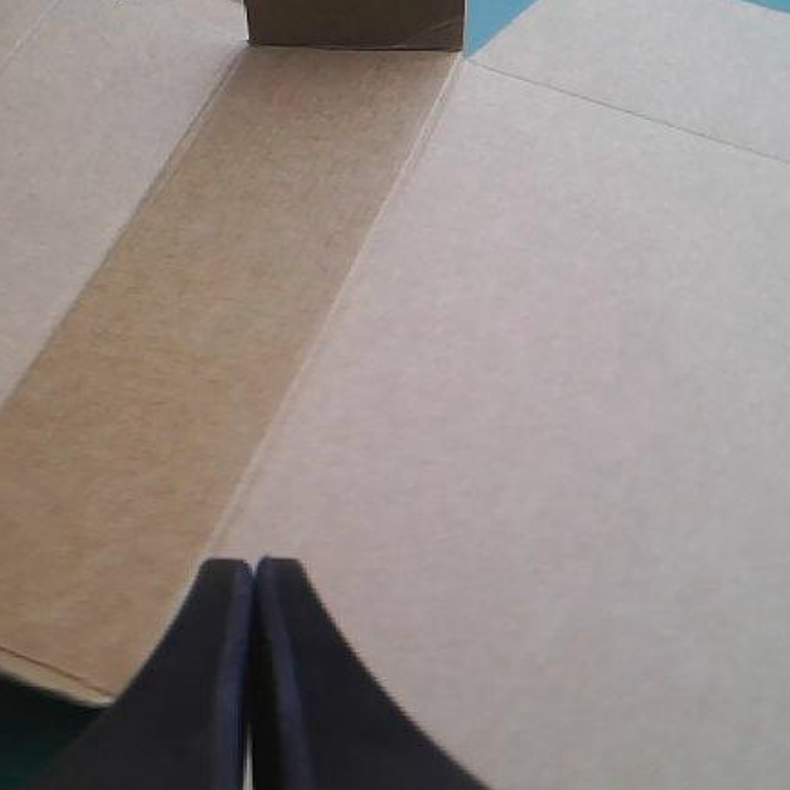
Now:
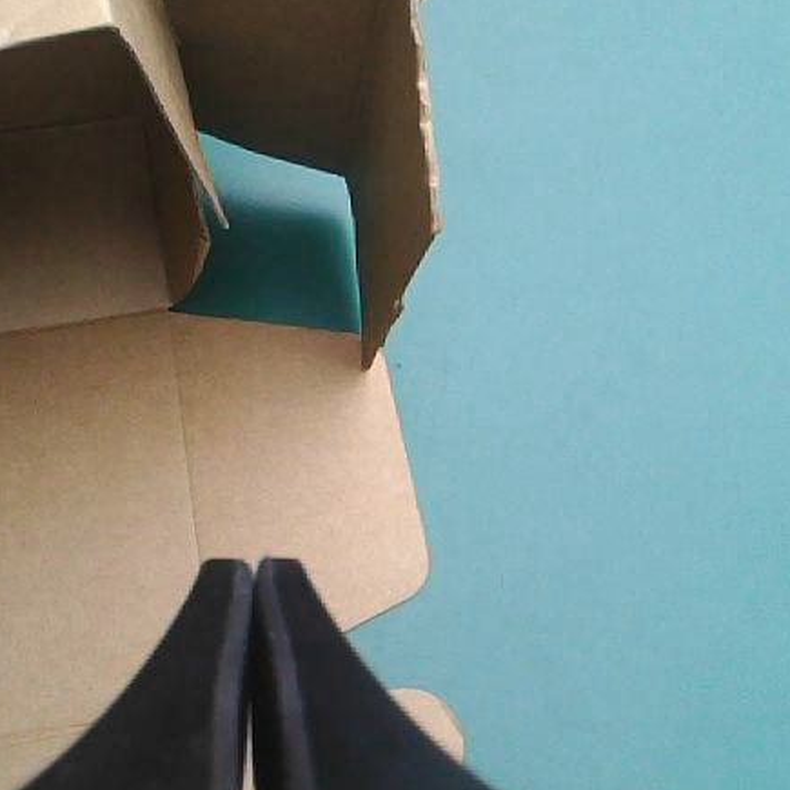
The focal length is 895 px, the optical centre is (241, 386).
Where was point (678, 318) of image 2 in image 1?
[754, 272]
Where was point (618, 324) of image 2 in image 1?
[686, 269]
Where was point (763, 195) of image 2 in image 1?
out of view
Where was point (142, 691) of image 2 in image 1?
on the gripper
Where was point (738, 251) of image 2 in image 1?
out of view
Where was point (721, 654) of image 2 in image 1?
out of view
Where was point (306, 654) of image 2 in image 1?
on the gripper
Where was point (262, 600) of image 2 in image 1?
on the gripper
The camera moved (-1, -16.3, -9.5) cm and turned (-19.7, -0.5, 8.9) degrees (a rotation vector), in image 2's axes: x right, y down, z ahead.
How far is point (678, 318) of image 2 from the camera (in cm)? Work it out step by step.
Same point in image 1: (754, 272)
Lens distortion: small
Without the rotation = (754, 272) rotated by (19.7, 0.5, -8.9) degrees = (780, -165)
Parallax in y = -165 - 318 = -483 px
Pixels from centre = -165 - 386 = -551 px
Depth = (focal length × move down - pixels from centre × move ahead) / parallax = (895 × (-16.3) - (-551) × (-9.5)) / (-483) = (-14588.5 - 5234.5) / (-483) = -19823 / (-483) = 41.0 cm
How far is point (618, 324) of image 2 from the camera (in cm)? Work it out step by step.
Same point in image 1: (686, 269)
Lens distortion: small
Without the rotation = (686, 269) rotated by (19.7, 0.5, -8.9) degrees = (702, -155)
Parallax in y = -155 - 324 = -479 px
Pixels from centre = -155 - 386 = -541 px
Depth = (focal length × move down - pixels from centre × move ahead) / parallax = (895 × (-16.3) - (-541) × (-9.5)) / (-479) = (-14588.5 - 5139.5) / (-479) = -19728 / (-479) = 41.2 cm
